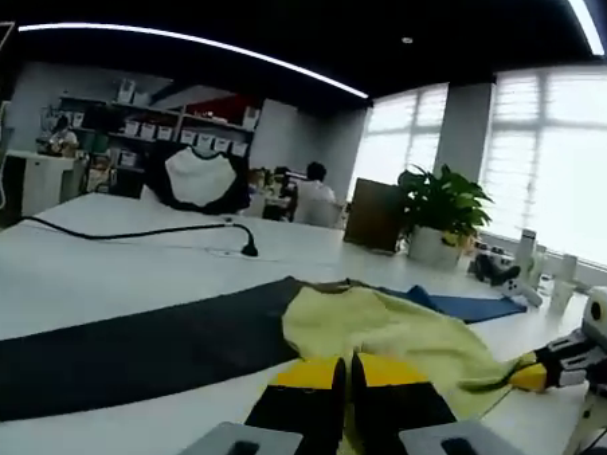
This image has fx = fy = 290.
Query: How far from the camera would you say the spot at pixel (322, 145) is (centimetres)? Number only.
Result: 570.5
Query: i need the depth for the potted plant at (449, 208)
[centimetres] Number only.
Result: 86.7
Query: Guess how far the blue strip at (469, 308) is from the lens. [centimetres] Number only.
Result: 48.6
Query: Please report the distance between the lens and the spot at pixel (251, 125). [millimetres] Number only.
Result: 4956
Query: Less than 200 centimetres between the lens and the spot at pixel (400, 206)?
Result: yep
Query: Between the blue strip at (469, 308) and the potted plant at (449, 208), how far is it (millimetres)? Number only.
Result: 474
